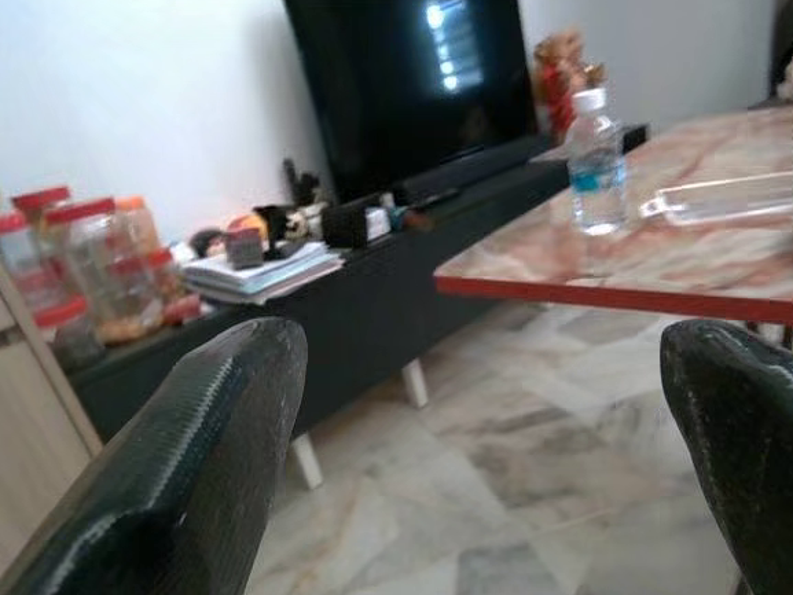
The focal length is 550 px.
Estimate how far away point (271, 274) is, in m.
1.01
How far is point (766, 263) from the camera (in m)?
0.38
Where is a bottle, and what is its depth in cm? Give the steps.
Location: (594, 140)
Endpoints: (588, 90), (604, 234)
Size in the image = sqrt((604 - 588)**2 + (234 - 90)**2) = 145 px
True size ~ 13.1 cm
Distance = focal length * true size / size in the image = 550 * 13.1 / 145 = 49.7 cm
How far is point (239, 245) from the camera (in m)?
1.03
